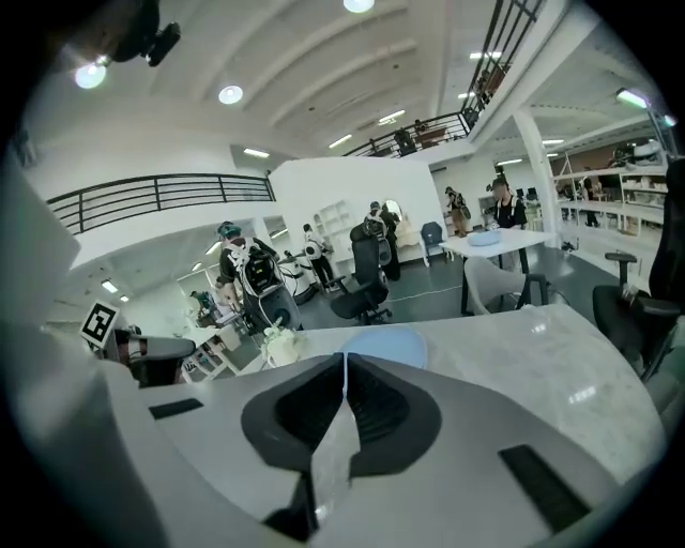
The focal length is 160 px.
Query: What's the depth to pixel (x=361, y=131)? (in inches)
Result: It's about 243.8 in away.
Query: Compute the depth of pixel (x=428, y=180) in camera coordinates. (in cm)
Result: About 289.1 cm from the camera.
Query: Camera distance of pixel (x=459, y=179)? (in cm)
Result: 426.9 cm, roughly.
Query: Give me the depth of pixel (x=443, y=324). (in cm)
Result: The camera is 45.8 cm from pixel (x=443, y=324).
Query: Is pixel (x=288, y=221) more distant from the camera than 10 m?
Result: No.
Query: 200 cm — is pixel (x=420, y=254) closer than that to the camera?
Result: No.
